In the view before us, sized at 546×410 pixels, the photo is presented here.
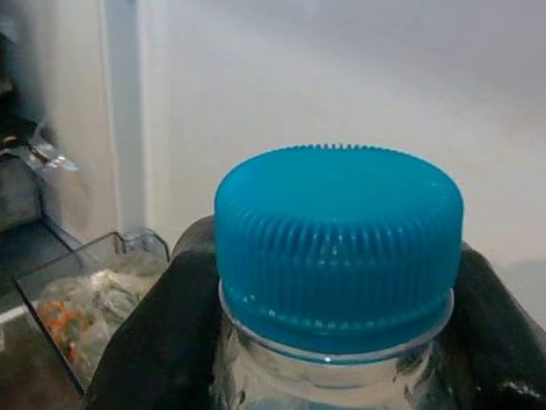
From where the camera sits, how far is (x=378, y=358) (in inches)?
2.39

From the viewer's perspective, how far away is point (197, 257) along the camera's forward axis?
0.07 meters

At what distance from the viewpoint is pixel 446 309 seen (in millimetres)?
65

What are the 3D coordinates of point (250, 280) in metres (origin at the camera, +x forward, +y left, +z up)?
(0.061, 0.003, -0.010)

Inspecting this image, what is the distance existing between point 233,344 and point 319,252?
0.066ft

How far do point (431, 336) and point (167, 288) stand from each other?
0.123 ft

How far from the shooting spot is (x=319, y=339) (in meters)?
0.06

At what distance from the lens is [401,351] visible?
0.203ft

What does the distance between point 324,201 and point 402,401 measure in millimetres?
30

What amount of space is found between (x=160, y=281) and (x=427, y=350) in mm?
40

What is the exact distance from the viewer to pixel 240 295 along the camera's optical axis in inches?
2.46

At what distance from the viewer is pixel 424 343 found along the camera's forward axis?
0.209 feet

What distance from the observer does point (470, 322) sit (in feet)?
0.21

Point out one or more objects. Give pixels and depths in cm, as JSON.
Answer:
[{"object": "bottle", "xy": [334, 314], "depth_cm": 5.7}, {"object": "blue cap", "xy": [339, 243], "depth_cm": 5.6}]

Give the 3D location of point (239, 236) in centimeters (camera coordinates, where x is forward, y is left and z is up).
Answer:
(6.1, 0.4, -0.4)
